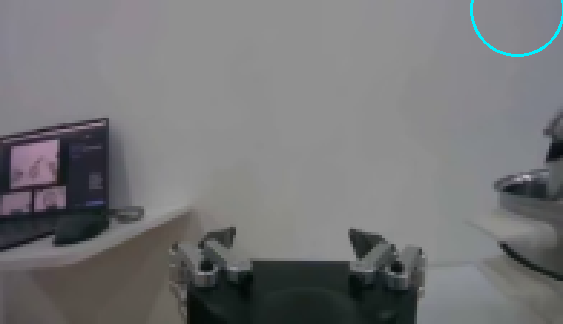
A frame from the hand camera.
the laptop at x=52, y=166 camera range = 768 millimetres.
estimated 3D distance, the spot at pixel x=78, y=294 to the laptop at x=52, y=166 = 376 millimetres.
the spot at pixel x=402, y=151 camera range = 642 millimetres.
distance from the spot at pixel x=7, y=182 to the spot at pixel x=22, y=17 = 469 millimetres.
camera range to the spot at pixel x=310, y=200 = 688 millimetres.
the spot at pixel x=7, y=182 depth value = 791 millimetres.
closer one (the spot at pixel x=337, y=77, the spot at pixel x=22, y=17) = The spot at pixel x=337, y=77.
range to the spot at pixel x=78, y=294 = 829 millimetres.
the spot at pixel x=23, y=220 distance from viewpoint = 758 millimetres.
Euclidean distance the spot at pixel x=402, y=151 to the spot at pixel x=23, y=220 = 976 millimetres.
